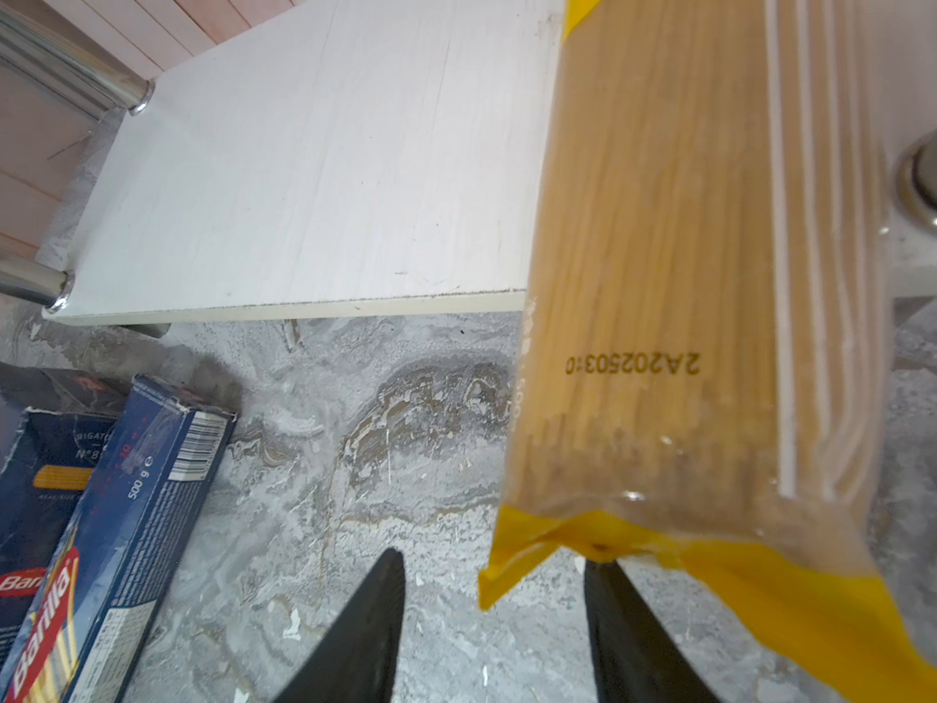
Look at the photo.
Query: Do you agree or disagree: the gripper isn't to the right of the blue Barilla pack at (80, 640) in the wrist camera image.
Result: disagree
Query: Want the blue Barilla pack closer to the image centre? Push it from which side, right or left?
Result: left
